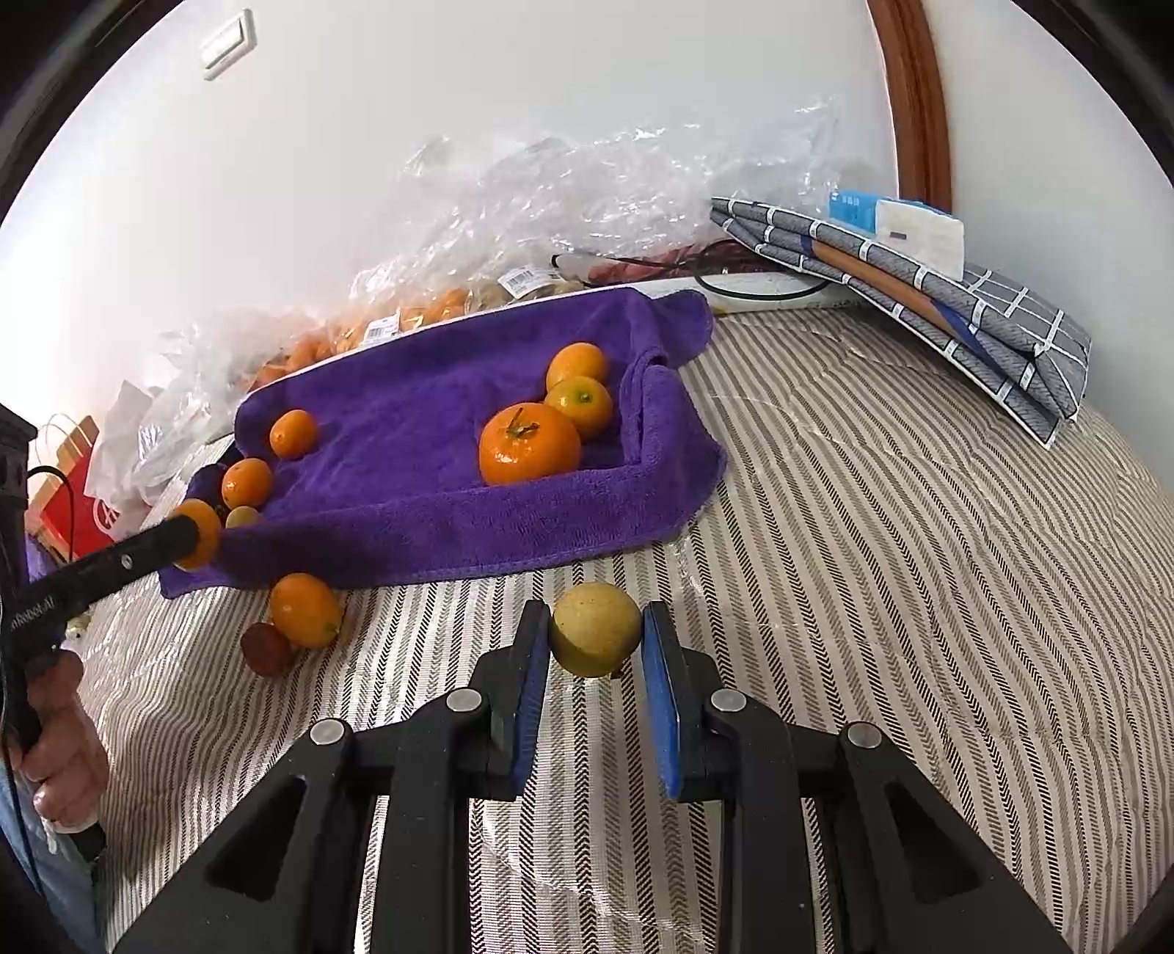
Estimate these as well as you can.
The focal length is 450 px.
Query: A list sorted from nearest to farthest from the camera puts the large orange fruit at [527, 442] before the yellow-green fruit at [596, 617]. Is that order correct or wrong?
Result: wrong
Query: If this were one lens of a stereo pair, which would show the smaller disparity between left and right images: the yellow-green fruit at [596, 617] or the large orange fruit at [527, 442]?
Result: the large orange fruit
